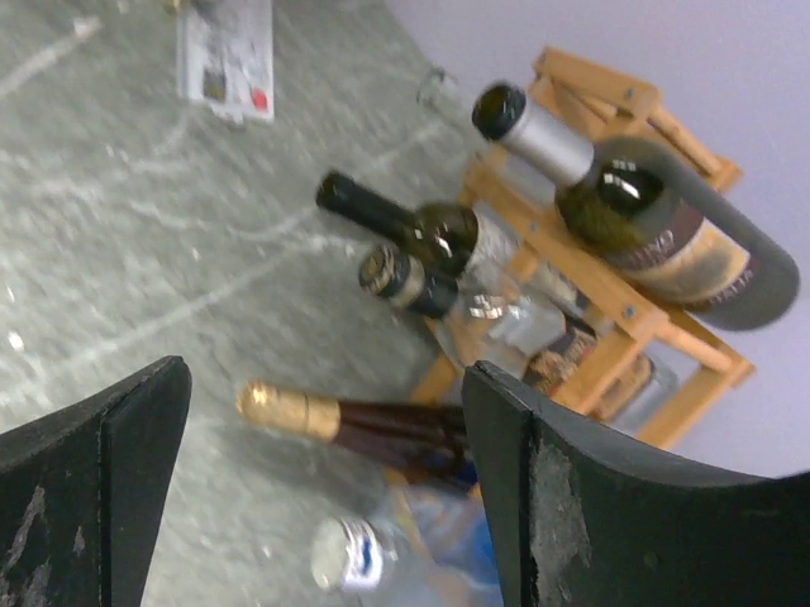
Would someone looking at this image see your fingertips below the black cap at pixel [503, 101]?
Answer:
yes
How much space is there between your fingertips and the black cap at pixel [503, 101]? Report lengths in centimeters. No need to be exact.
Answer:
19 centimeters
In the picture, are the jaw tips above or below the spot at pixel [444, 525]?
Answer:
above
